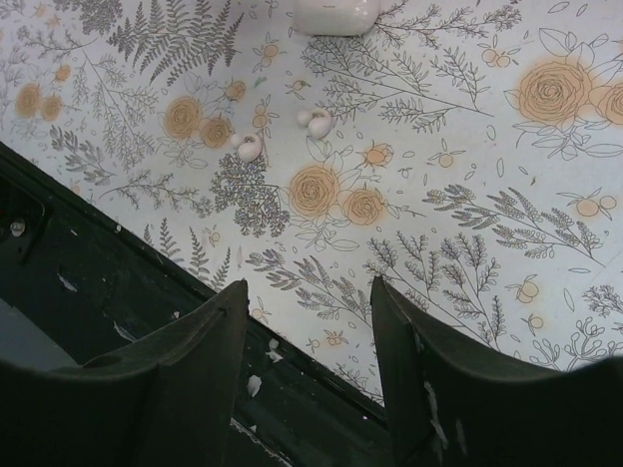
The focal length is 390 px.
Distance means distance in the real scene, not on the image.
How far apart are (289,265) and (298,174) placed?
7.1cm

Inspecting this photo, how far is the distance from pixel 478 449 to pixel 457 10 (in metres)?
0.30

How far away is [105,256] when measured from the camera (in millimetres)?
367

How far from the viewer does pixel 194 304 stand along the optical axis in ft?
1.07

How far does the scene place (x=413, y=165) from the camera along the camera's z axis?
0.903 feet

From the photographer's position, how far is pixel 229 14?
0.35 metres

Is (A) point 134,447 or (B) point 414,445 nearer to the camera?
(A) point 134,447

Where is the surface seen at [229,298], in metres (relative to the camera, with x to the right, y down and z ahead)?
(-0.025, 0.020, 0.119)

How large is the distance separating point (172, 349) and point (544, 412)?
0.07m

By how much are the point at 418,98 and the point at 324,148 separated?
0.250 ft

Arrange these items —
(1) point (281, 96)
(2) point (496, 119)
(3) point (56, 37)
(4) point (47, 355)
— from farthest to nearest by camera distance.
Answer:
(3) point (56, 37) > (4) point (47, 355) > (1) point (281, 96) > (2) point (496, 119)

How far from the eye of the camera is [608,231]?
0.23 meters

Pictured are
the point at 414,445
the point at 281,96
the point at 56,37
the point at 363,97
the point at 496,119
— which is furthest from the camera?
the point at 56,37

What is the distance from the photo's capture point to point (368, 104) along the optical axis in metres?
0.29

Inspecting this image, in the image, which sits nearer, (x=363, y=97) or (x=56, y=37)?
(x=363, y=97)

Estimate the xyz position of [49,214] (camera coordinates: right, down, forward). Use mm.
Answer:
(-269, -20, 400)

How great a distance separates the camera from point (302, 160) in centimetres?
30.6

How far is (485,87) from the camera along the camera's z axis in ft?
0.87

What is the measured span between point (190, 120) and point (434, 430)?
336 mm

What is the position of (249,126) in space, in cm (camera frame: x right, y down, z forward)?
(-5.2, -8.9, 32.7)

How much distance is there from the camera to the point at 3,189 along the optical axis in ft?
1.38

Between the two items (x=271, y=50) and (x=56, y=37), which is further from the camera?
(x=56, y=37)

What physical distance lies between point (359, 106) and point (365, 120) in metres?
0.01
